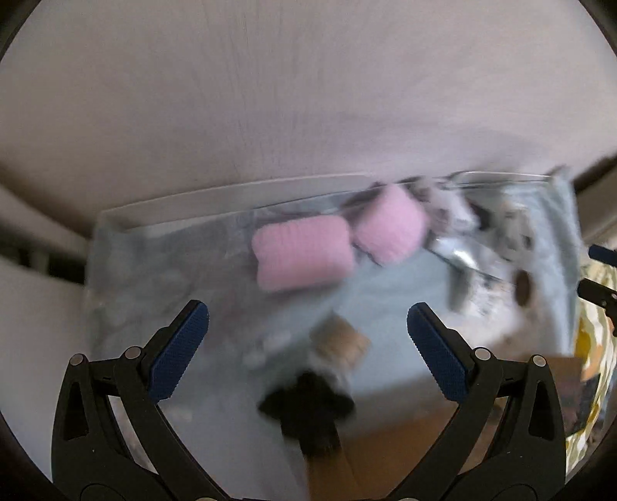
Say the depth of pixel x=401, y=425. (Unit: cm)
In this image, the depth of pixel x=401, y=425 is roughly 17 centimetres.
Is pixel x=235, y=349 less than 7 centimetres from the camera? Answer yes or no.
no
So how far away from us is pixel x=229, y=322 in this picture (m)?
Pixel x=229, y=322 sits 0.18 metres from the camera.
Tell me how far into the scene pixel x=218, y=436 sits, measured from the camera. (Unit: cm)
Looking through the camera, pixel x=218, y=436 is about 15 centimetres away.
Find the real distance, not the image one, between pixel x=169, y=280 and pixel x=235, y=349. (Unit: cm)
Pixel x=235, y=349 lies at a distance from pixel x=169, y=280 of about 8 centimetres.
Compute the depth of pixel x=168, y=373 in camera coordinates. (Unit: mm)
The estimated depth of pixel x=168, y=373 from the camera is 68 millimetres.
